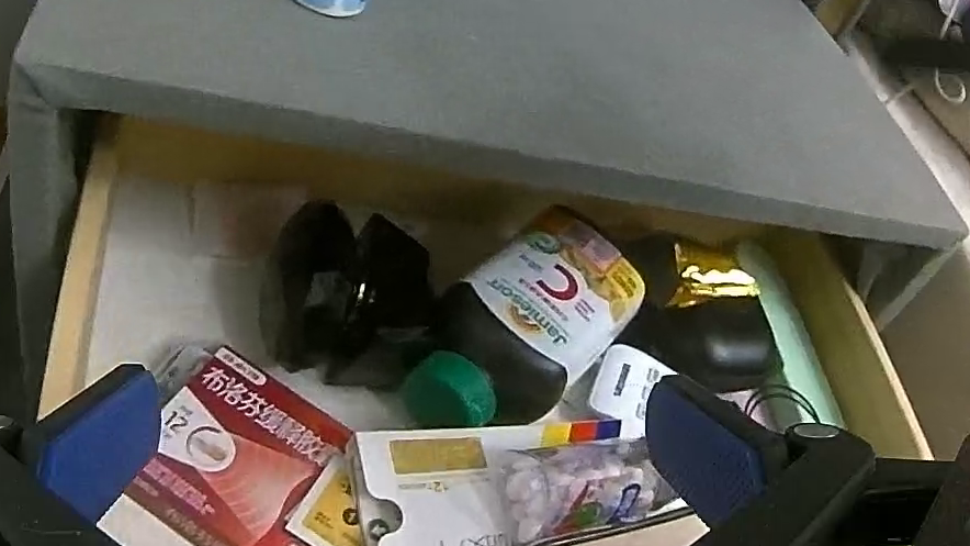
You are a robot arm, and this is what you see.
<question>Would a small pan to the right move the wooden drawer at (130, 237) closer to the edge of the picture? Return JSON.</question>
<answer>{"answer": "yes"}</answer>
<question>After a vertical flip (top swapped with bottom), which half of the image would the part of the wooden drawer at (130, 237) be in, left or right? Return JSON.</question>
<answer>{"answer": "left"}</answer>
